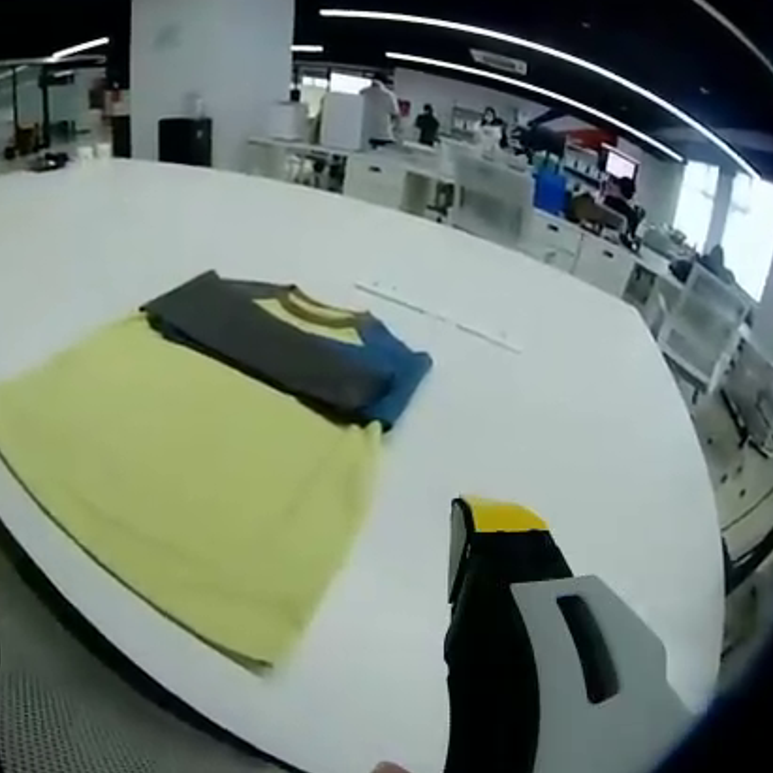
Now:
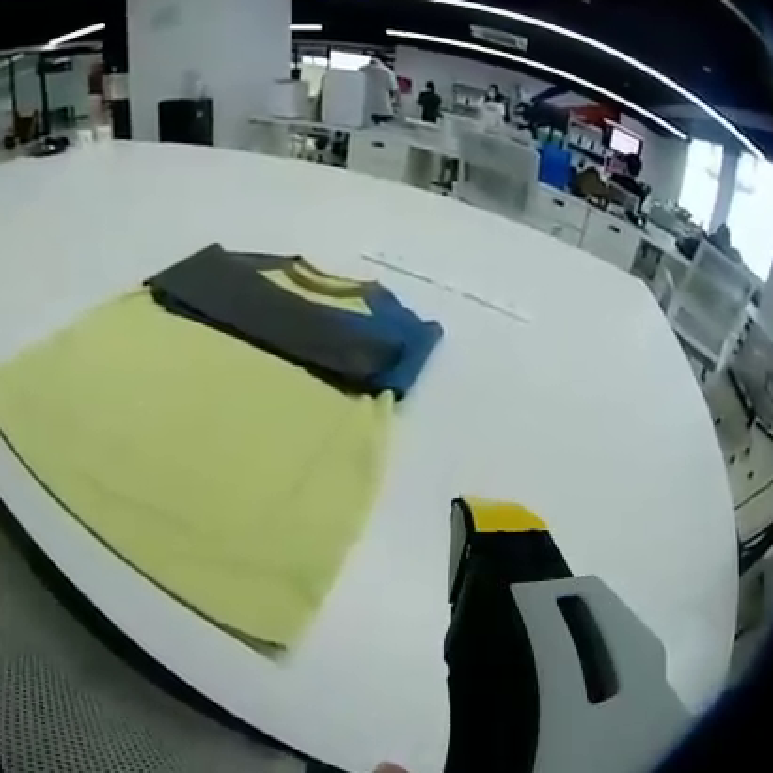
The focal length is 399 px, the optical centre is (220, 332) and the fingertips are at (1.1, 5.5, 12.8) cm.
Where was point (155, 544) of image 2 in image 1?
[148, 565]
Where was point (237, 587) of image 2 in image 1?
[227, 608]
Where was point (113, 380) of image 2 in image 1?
[110, 405]
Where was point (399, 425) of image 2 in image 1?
[387, 456]
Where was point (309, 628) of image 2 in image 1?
[295, 648]
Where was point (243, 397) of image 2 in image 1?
[235, 426]
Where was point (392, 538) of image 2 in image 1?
[379, 562]
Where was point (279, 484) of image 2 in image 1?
[268, 511]
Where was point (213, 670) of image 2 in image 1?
[202, 685]
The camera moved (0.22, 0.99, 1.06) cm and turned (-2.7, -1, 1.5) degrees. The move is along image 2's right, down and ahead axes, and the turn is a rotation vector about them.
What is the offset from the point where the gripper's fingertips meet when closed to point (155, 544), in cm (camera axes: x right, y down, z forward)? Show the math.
Same point in image 1: (148, 565)
Lens distortion: too large to triangulate
Depth: about 23.3 cm
Right of the camera: about -4.3 cm
Down from the camera: about 13.9 cm
From the fingertips = (right, down, depth) - fingertips = (-4.3, 13.9, 23.3) - (1.1, 5.5, 12.8) = (-5.4, 8.4, 10.5) cm
Would closing now pinch that exact spot? no
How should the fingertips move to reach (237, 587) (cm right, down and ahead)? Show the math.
Same point in image 1: (227, 608)
Lens distortion: too large to triangulate
Depth: about 20.8 cm
Right of the camera: about 1.1 cm
Down from the camera: about 15.6 cm
From the fingertips = (right, down, depth) - fingertips = (1.1, 15.6, 20.8) - (1.1, 5.5, 12.8) = (0.0, 10.1, 8.0) cm
Would closing now pinch that exact spot? no
